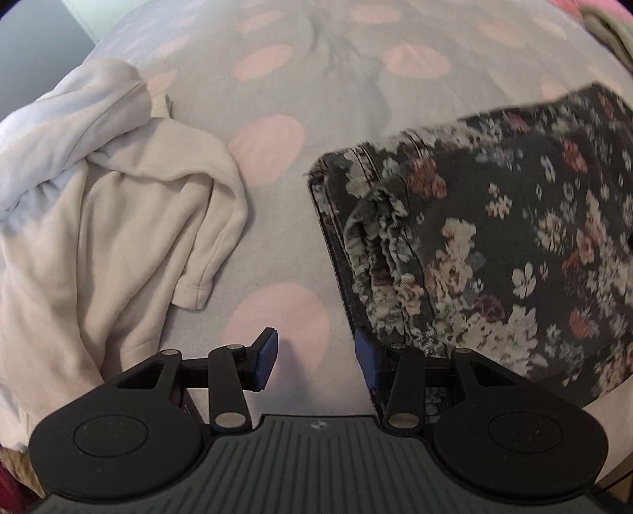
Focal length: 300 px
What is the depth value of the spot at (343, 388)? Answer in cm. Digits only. 16.4
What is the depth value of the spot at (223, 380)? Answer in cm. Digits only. 7.8
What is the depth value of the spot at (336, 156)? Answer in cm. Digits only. 17.4
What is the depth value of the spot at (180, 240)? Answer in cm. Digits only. 19.7
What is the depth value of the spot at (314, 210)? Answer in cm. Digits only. 19.3
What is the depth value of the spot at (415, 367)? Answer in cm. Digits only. 8.6
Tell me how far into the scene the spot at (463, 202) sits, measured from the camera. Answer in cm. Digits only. 14.9
